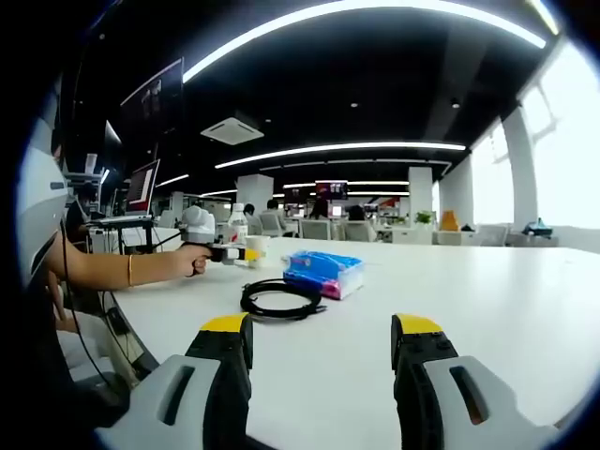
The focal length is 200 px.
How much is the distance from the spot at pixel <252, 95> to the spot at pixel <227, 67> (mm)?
692 millimetres

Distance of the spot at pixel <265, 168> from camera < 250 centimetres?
no

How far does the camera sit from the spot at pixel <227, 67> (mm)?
1674 millimetres

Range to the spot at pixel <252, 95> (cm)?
234.5 centimetres

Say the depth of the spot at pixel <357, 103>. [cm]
261.7 centimetres

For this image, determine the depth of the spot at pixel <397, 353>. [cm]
7.6 centimetres

